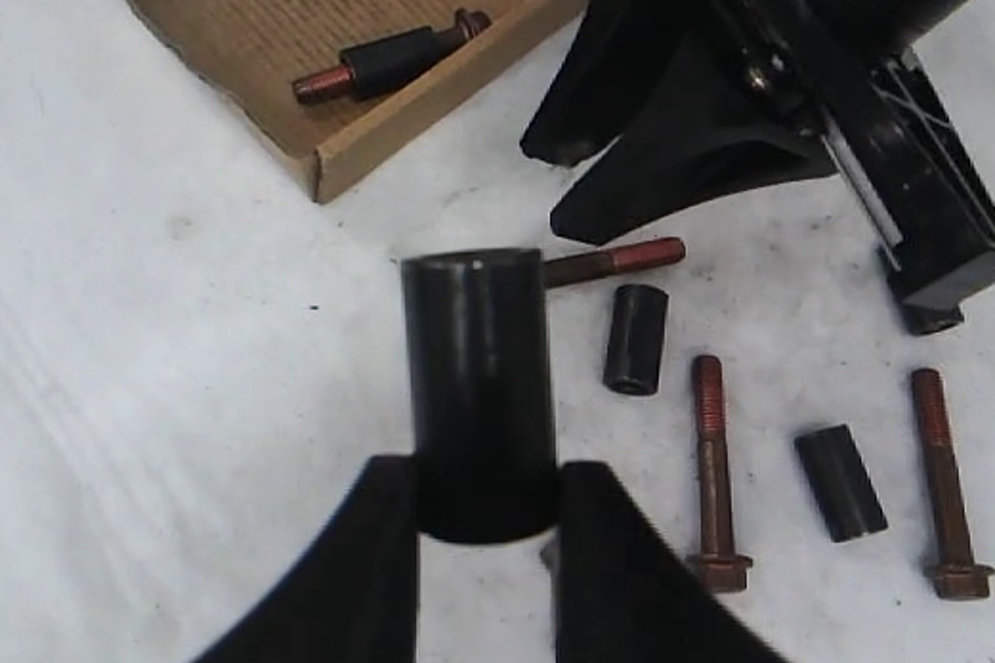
**Question:** Tell me how far into the scene the box sits, measured from the camera. A rough figure will do. Reply in plain English.
**Answer:** About 30 centimetres from the camera.

**Question:** Tell me how far into the scene the sleeve sits, measured from the camera. A rough figure will do. Reply in plain English.
**Answer:** About 11 centimetres from the camera.

**Question:** Does the sleeve fit in 3.7 centimetres of space side to side?
**Answer:** yes

**Question:** Tell me the actual length of the sleeve. A rough figure will do. Reply in plain English.
**Answer:** 3 centimetres end to end.

